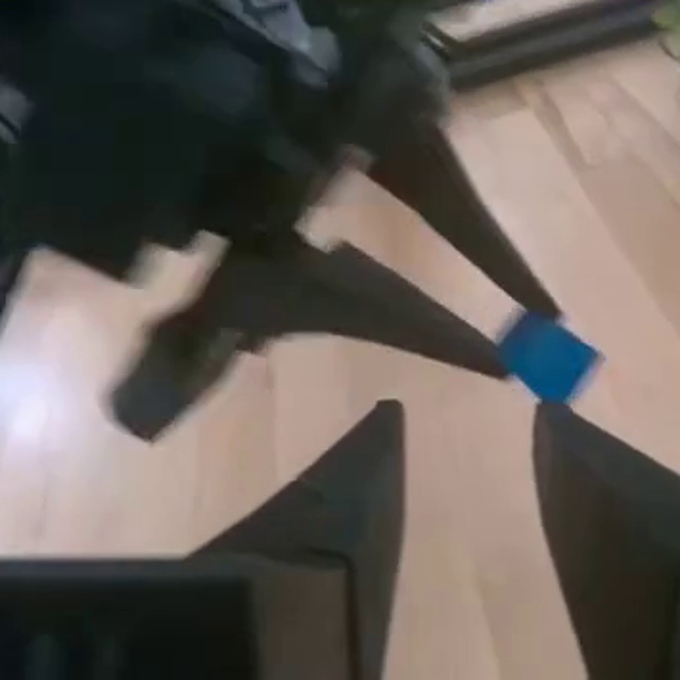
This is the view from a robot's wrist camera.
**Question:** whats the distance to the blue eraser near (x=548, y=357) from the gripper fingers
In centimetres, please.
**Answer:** Roughly 7.4 centimetres.

